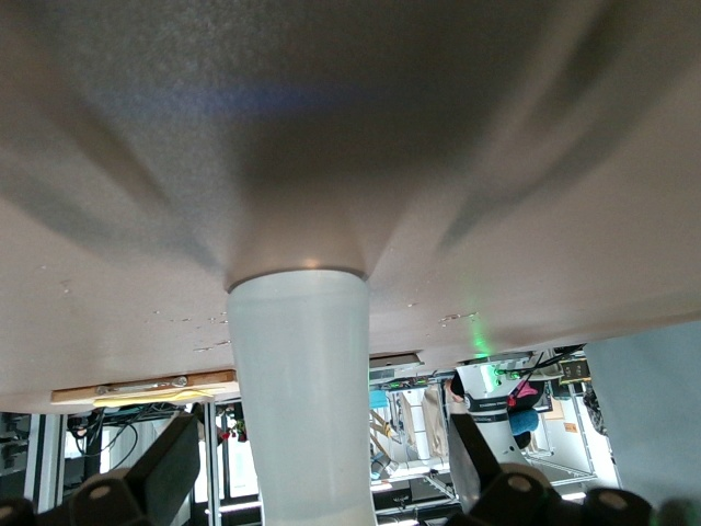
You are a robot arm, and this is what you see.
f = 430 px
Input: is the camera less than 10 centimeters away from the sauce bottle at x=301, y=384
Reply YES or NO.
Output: NO
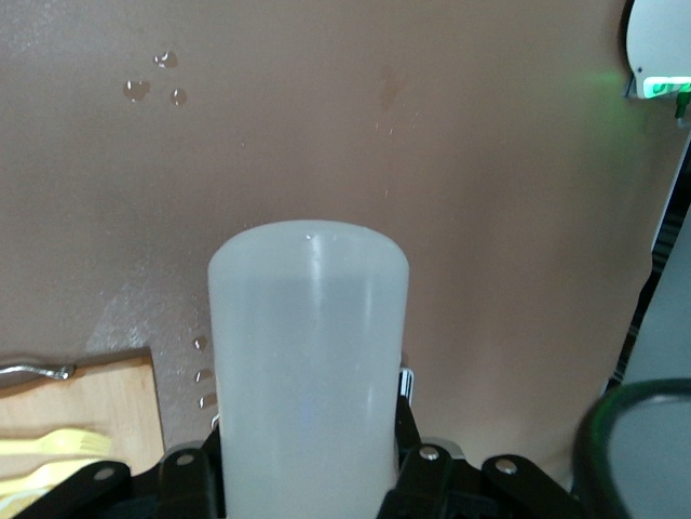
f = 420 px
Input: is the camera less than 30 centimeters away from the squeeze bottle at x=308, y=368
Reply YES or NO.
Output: YES
